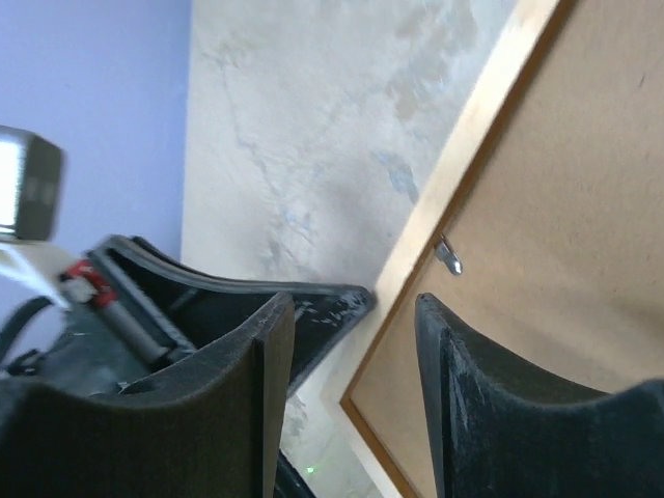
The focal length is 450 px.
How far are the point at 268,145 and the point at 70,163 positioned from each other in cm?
23.1

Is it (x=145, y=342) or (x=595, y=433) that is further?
(x=145, y=342)

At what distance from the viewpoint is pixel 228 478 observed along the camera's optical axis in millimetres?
76

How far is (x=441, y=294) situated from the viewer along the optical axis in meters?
0.212

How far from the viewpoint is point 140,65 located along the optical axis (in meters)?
0.434

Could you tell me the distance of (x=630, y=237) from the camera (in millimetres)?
142

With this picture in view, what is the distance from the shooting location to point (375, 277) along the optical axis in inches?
10.10

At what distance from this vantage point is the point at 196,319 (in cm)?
19.7

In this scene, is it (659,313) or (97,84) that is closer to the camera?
(659,313)

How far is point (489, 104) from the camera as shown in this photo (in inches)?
6.56

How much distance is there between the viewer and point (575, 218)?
0.511 feet

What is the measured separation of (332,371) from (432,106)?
166 millimetres

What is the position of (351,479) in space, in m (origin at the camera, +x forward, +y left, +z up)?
(0.302, -0.013, -0.157)

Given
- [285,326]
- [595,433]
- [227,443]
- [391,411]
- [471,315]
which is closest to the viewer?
[595,433]

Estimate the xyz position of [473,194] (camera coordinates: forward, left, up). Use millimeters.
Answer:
(190, -61, 23)

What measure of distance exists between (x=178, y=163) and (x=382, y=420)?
1.189ft

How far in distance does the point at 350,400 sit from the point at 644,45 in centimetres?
22.9

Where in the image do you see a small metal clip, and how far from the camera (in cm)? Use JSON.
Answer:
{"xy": [446, 254], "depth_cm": 20.6}
